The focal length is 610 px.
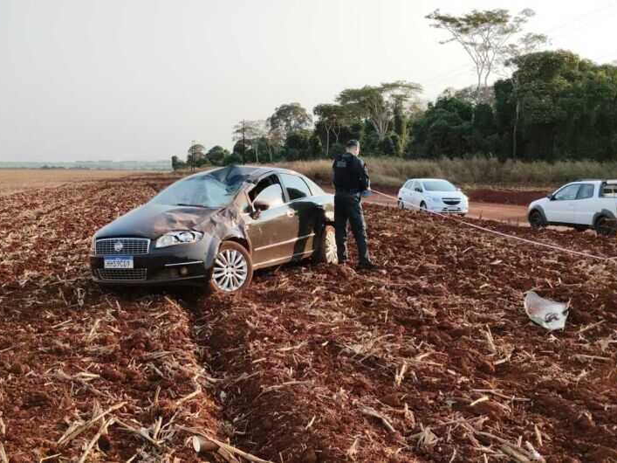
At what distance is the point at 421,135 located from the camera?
2042 inches

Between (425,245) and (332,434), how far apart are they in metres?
7.82

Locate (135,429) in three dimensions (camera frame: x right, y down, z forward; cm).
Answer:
(-112, 128, 392)

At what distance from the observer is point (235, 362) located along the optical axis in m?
5.24

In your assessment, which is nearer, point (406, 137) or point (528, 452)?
point (528, 452)

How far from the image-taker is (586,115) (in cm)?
3657

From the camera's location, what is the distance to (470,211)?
24147mm

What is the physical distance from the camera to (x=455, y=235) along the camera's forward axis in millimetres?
12767

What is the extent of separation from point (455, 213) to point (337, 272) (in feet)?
39.7

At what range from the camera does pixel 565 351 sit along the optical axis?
5.63 metres

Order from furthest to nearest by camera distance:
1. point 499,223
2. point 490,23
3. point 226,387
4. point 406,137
point 406,137, point 490,23, point 499,223, point 226,387

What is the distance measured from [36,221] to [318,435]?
1623cm

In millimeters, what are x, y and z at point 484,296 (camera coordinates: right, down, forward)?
(2190, 808, 7589)

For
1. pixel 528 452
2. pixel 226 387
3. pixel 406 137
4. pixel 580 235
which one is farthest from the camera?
pixel 406 137

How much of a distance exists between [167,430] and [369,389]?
5.12 ft

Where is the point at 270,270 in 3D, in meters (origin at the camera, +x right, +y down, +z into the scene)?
(-0.56, 0.58, 9.09)

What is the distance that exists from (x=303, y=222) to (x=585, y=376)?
4.77 meters

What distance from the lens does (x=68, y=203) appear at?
2766 centimetres

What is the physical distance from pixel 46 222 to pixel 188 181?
10.3 metres

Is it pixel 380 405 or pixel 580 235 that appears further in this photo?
pixel 580 235

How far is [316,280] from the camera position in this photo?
8378 mm

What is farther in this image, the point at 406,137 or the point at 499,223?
the point at 406,137

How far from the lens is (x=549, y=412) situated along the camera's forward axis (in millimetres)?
4327
